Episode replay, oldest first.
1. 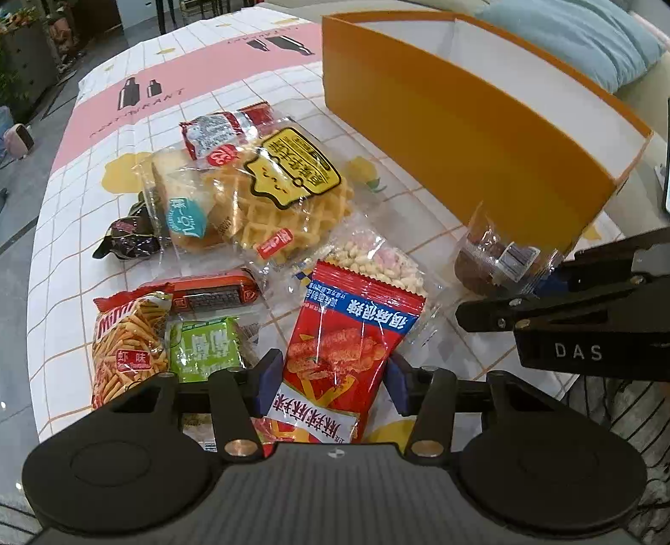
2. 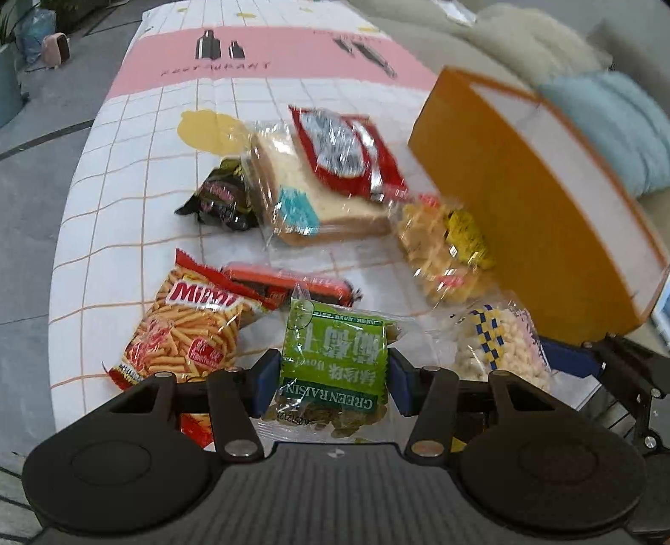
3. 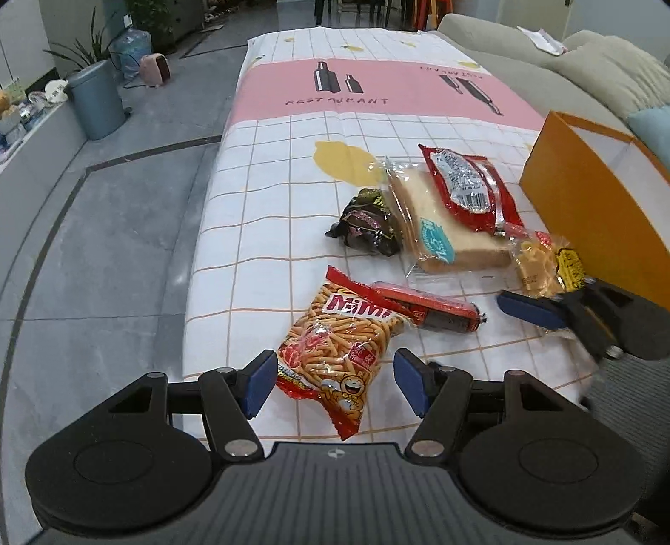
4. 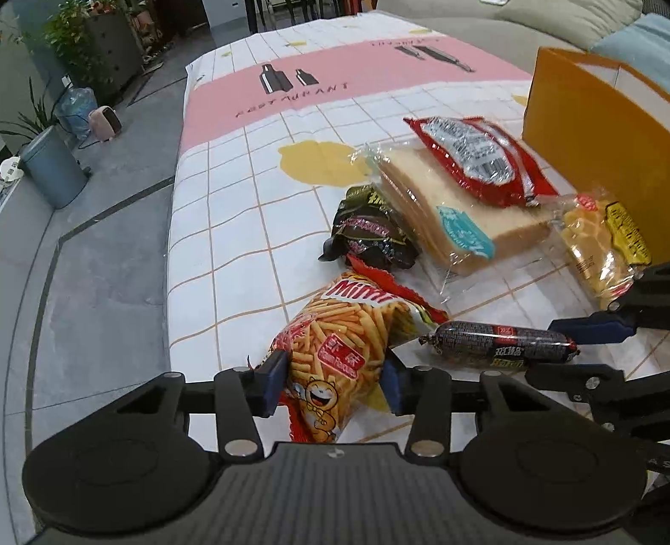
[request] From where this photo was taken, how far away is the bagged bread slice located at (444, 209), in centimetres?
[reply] 19.1
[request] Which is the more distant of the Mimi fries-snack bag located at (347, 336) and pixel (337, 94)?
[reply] pixel (337, 94)
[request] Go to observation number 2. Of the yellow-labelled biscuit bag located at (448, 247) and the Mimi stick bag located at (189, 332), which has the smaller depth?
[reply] Mimi stick bag
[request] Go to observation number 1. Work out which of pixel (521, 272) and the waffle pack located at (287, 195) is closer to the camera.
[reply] pixel (521, 272)
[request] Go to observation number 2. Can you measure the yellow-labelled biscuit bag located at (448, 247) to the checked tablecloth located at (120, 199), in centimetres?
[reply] 27.5
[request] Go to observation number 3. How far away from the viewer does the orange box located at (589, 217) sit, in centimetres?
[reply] 23.8
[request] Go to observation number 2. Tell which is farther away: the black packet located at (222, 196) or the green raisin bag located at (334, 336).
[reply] black packet
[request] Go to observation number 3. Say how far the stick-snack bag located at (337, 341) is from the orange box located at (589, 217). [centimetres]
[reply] 27.5
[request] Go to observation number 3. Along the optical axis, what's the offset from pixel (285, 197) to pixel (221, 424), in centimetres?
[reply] -25.1
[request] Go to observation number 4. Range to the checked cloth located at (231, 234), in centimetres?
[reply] 25.0
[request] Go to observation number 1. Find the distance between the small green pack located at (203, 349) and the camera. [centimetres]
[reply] 16.0
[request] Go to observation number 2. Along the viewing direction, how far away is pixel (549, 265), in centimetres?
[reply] 22.4
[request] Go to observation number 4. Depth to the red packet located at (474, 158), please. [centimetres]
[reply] 19.6
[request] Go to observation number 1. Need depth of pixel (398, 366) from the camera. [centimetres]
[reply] 12.2
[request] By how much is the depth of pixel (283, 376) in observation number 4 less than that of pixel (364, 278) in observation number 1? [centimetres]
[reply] 4.2
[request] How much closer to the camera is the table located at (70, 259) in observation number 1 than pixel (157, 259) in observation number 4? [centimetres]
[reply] 59.6
